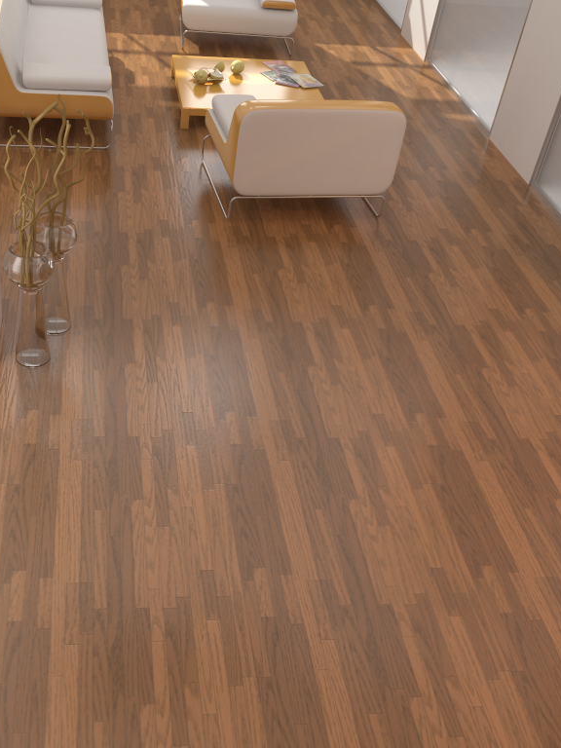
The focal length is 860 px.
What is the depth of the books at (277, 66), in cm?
638.0
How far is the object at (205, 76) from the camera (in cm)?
603.5
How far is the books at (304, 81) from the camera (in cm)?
616.8
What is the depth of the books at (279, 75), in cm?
624.7
